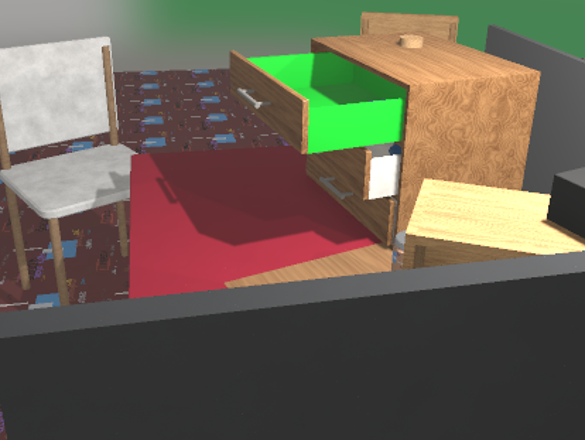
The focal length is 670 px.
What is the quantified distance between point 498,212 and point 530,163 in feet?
3.276

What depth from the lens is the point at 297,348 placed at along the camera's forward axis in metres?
0.329

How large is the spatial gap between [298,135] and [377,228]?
31.9 cm

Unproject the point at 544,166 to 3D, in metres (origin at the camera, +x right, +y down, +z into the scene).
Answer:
(0.662, -0.141, 1.738)

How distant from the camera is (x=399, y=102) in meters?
1.280

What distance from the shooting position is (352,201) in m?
1.535

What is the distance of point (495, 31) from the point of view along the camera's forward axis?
75.53 inches

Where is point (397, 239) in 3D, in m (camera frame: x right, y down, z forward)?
(0.195, 0.036, 1.240)

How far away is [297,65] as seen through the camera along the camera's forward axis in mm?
1611

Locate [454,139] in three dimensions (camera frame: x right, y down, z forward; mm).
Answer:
(329, -164, 1348)

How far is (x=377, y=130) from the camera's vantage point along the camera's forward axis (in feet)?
4.227

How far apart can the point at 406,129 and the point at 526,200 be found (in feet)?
1.337

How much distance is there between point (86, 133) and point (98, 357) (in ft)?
7.220

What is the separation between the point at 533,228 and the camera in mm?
850

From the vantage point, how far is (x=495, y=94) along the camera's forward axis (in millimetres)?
1341

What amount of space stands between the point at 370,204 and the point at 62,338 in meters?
1.190

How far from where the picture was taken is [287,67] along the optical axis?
1602mm
